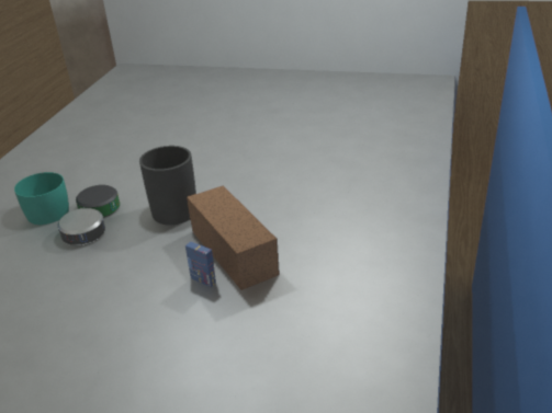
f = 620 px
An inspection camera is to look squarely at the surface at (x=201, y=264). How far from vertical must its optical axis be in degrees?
90 deg
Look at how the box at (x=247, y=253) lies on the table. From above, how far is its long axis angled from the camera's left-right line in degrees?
60 deg
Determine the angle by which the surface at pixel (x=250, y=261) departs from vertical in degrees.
0 deg
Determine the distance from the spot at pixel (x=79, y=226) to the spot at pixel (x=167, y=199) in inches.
7 in
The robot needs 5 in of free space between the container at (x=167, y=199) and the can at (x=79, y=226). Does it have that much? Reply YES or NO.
NO
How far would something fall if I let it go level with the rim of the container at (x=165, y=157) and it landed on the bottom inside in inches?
5 in
